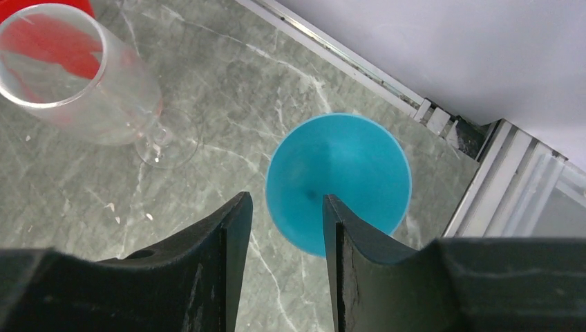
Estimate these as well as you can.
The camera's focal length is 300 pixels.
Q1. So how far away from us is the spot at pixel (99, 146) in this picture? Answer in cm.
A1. 31.9cm

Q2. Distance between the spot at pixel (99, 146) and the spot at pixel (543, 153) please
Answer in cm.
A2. 51.6cm

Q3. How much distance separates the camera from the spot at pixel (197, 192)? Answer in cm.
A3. 32.1cm

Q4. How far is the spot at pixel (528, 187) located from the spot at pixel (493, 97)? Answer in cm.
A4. 11.8cm

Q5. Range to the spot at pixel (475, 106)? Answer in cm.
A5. 37.0cm

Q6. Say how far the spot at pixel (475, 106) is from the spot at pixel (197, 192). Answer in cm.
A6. 34.6cm

